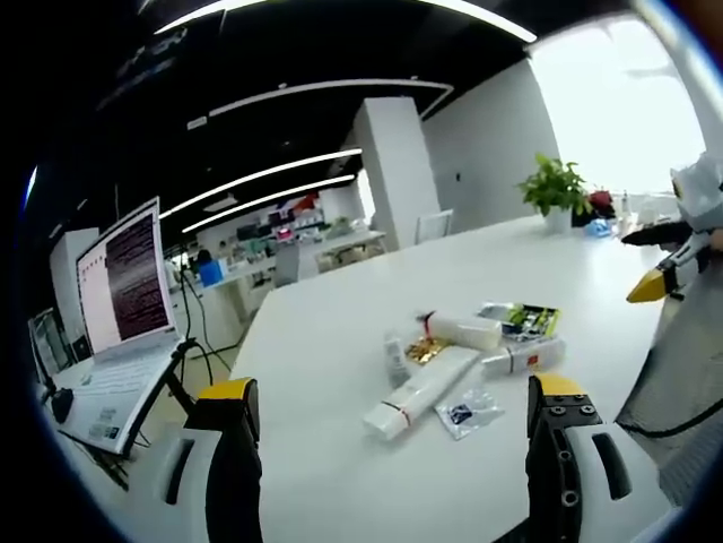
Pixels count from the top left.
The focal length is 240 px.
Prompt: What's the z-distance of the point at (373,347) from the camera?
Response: 41.2 centimetres

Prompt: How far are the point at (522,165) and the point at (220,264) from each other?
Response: 363.3 centimetres

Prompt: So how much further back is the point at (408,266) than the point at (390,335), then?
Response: 50.8 centimetres

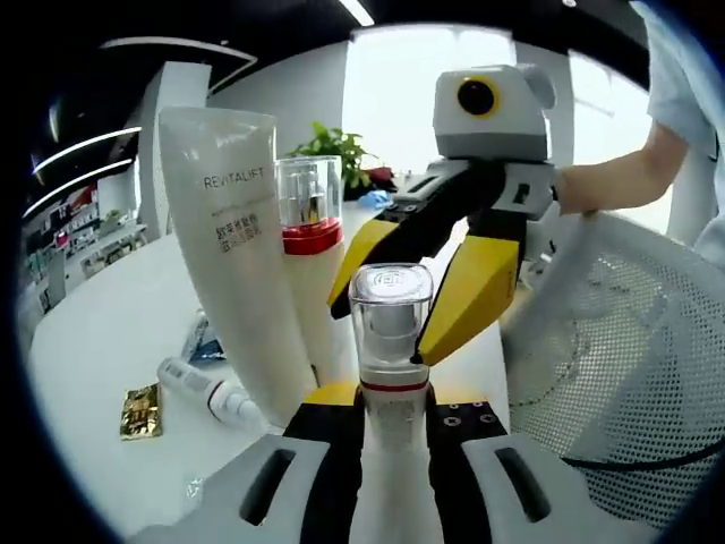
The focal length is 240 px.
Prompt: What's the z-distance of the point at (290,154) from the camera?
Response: 86.4 centimetres

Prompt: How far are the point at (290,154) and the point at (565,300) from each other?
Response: 105.2 centimetres

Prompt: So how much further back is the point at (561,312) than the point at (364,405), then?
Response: 8.3 centimetres

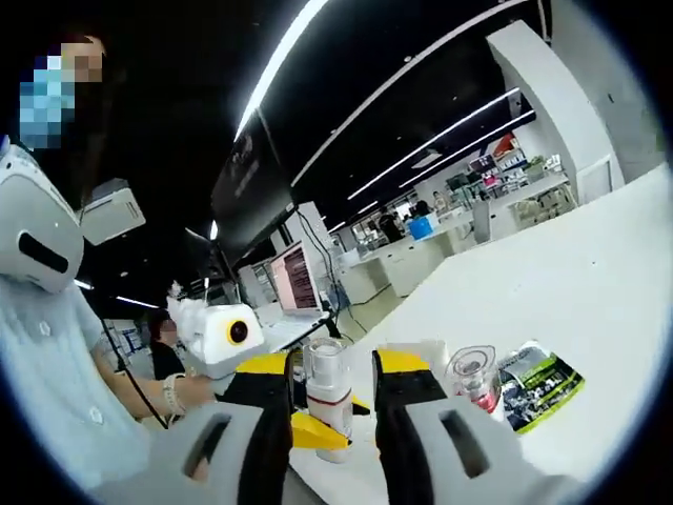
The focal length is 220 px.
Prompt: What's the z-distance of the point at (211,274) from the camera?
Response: 145.6 centimetres

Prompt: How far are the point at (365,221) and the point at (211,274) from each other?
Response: 420.4 centimetres

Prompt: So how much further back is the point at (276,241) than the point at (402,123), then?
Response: 187.3 centimetres

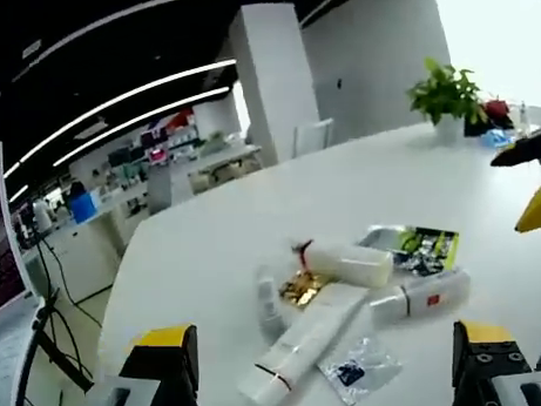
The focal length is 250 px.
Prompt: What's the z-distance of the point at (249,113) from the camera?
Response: 303.7 centimetres

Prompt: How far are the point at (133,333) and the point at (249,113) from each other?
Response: 303.2 centimetres

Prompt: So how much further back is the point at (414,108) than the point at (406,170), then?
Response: 28.1 centimetres

